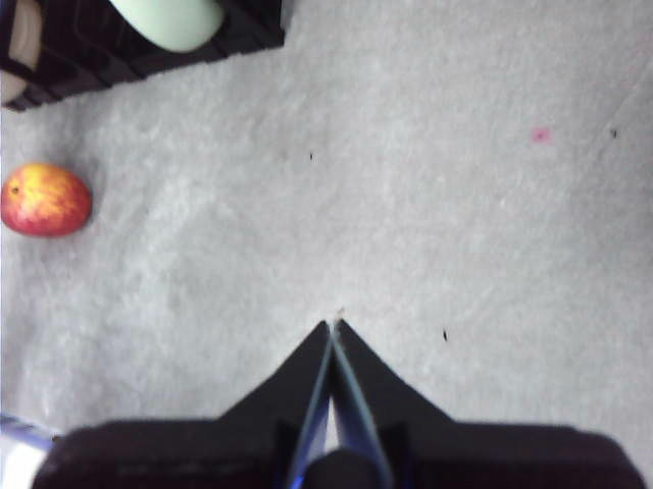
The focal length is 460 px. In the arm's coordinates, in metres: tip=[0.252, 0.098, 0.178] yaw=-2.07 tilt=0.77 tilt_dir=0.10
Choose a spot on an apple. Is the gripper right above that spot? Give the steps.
Apple: pixel (46, 200)
Spot straight below the gripper: (463, 346)
Offset right in the picture ≈ -0.358 m
Offset up in the picture ≈ 0.128 m
Picture right, in the arm's axes = (cos(yaw), sin(yaw)) = (cos(-2.07), sin(-2.07)) = (-0.479, -0.878)
Picture up, in the arm's axes = (-sin(yaw), cos(yaw)) = (0.878, -0.479)
Move = offset right × picture right + offset up × picture up = -0.358 × (-0.479, -0.878) + 0.128 × (0.878, -0.479) = (0.284, 0.253) m
Target = tip + move = (0.252, 0.098) + (0.284, 0.253) = (0.536, 0.351) m
Length of the move = √(0.284² + 0.253²) = 0.380 m
Lined up (within 0.02 m)? 0.380 ≥ 0.02, so no
